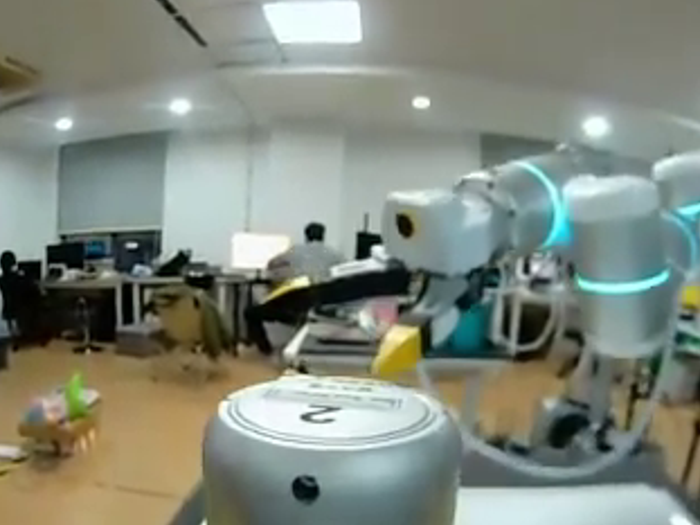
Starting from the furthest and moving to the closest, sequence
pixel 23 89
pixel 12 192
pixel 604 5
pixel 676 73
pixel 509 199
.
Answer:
1. pixel 12 192
2. pixel 23 89
3. pixel 676 73
4. pixel 604 5
5. pixel 509 199

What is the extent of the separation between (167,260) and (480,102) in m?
3.56

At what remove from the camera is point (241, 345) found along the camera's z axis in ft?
15.18

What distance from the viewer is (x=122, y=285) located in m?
4.64

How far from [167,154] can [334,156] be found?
1842 mm

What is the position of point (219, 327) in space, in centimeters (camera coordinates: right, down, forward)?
(-99.5, 48.4, 352.3)

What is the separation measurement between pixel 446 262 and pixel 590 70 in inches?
144.99

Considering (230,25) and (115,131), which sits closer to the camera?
(230,25)

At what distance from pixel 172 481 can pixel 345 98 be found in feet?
11.83

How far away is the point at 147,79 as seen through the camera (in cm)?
378.3

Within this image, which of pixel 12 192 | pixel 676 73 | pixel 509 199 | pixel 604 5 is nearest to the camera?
pixel 509 199

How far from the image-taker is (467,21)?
284.2 centimetres

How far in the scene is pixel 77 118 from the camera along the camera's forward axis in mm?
4291

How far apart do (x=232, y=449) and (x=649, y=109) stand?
4761mm

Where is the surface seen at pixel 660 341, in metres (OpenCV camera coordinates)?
(0.315, 0.067, 0.406)

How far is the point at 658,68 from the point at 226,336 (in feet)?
13.00

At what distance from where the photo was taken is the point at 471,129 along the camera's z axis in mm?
4997

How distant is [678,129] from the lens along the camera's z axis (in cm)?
377.6

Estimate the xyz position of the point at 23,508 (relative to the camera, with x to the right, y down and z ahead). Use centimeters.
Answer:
(-140.2, 98.3, 147.8)

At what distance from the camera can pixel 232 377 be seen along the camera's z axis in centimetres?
371.2

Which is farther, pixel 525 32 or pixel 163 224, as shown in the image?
pixel 163 224

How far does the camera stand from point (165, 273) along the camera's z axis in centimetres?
459.1

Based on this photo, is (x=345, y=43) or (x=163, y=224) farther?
(x=163, y=224)
